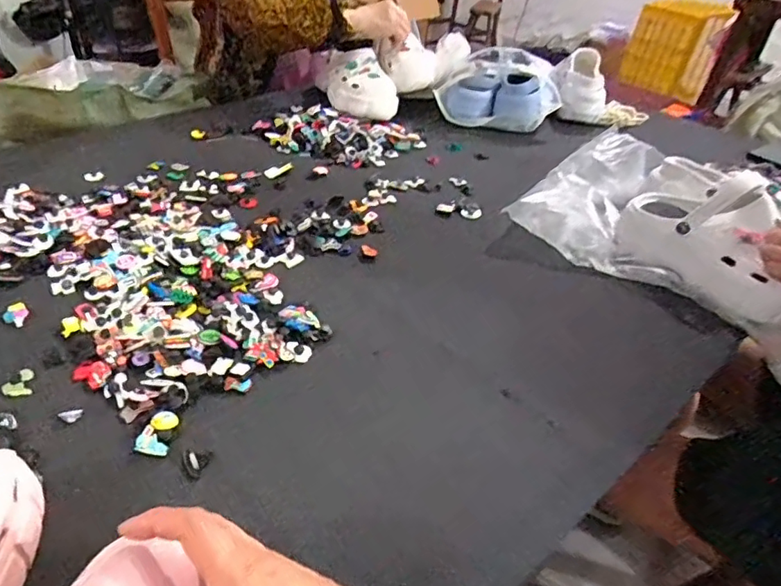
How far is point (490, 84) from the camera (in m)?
1.059
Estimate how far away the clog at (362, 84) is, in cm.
111.0
